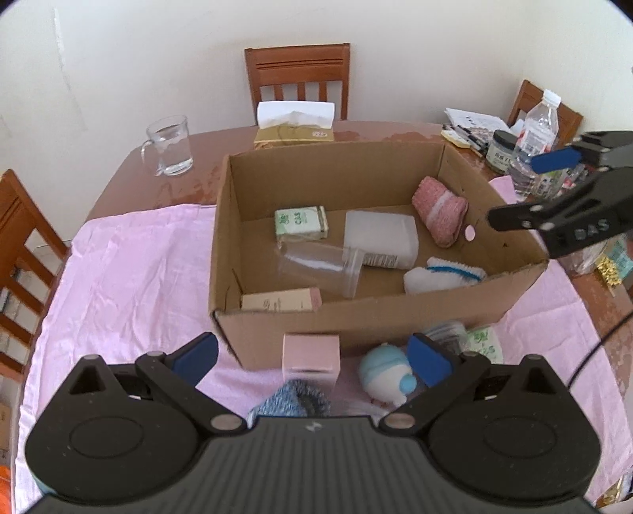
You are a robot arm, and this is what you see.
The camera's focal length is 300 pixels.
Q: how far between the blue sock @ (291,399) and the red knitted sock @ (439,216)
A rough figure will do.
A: 277 mm.
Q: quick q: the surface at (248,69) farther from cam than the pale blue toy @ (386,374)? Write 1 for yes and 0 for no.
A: 1
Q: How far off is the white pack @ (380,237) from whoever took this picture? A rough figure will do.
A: 318 mm.
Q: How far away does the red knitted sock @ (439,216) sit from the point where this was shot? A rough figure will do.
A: 337 mm.
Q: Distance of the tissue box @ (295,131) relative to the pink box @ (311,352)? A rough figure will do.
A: 387 mm.
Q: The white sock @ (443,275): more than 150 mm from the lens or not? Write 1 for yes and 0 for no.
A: 1
